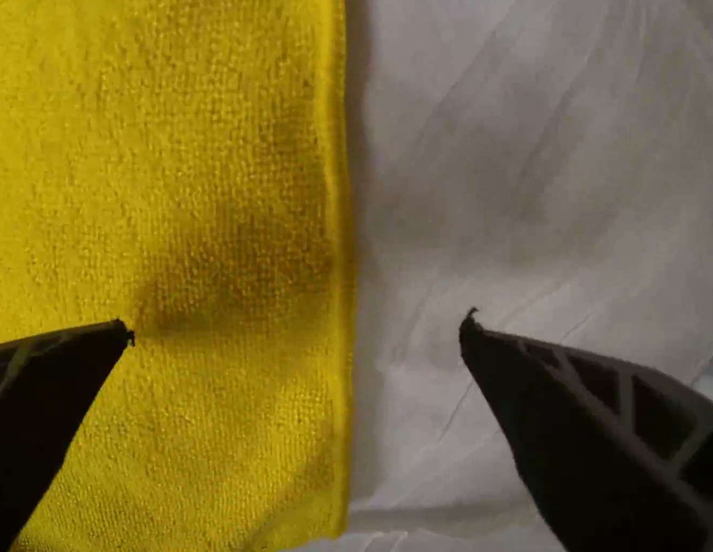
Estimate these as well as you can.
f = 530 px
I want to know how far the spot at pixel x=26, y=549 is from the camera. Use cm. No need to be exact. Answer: 15 centimeters
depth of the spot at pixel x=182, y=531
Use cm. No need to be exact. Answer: 16 centimeters
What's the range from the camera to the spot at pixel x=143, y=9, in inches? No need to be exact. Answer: 4 inches
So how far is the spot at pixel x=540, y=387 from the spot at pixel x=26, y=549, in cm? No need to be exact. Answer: 17 centimeters
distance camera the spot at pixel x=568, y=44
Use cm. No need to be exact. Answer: 12 centimeters
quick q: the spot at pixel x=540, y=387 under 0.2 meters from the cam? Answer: yep
